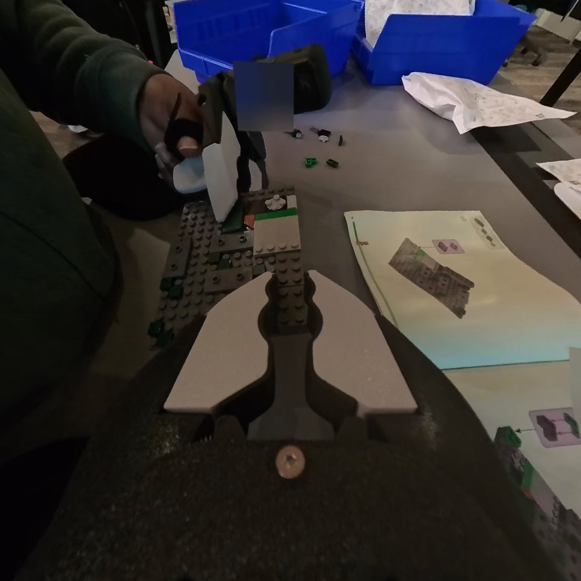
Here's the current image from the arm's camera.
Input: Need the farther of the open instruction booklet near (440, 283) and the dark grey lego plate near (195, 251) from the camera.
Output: The open instruction booklet
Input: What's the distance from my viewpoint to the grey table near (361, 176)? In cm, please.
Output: 34 cm
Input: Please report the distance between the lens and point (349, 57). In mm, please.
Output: 591 mm
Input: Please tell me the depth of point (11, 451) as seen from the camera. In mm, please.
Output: 161 mm
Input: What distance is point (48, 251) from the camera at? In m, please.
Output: 0.17 m
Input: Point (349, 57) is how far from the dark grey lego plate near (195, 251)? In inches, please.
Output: 28 in
